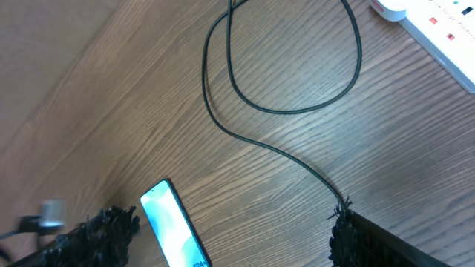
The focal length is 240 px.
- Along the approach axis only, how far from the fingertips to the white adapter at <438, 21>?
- about 18.7 centimeters
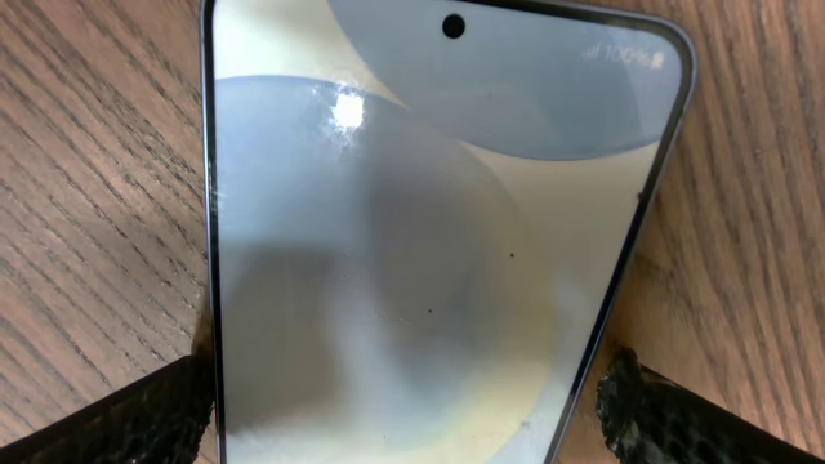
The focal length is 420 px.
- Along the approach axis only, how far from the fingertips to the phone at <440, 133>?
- about 0.6 centimeters
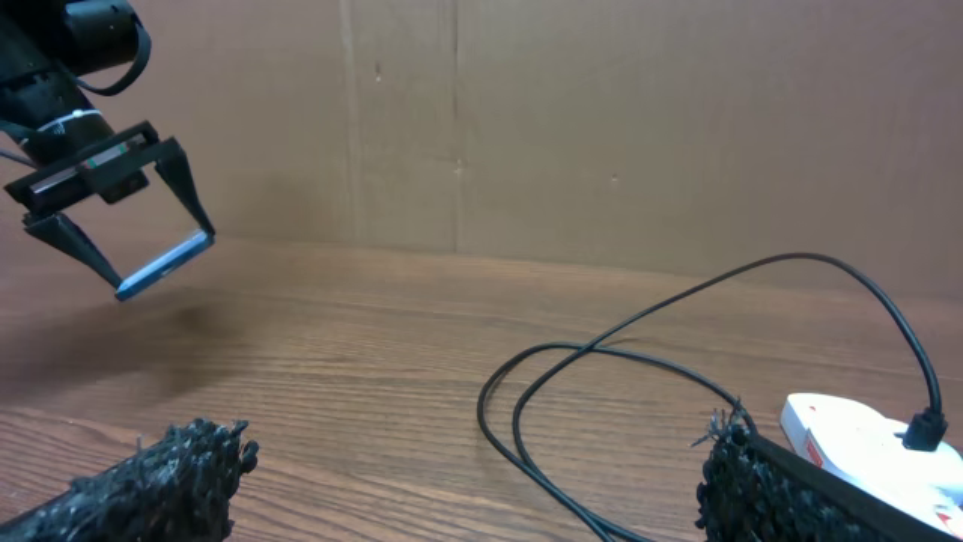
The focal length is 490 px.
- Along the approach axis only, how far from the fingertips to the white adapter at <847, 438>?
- about 14.6 centimeters
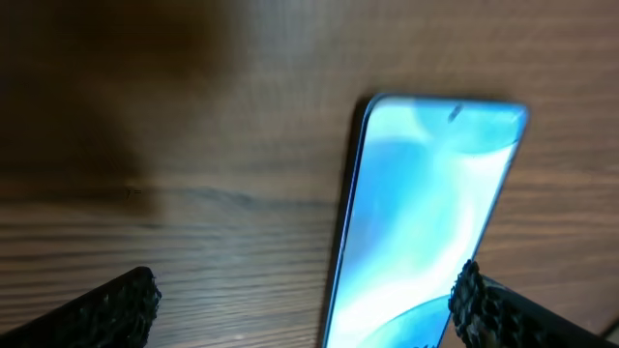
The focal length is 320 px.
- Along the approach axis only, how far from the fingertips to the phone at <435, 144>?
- about 5.0 centimeters
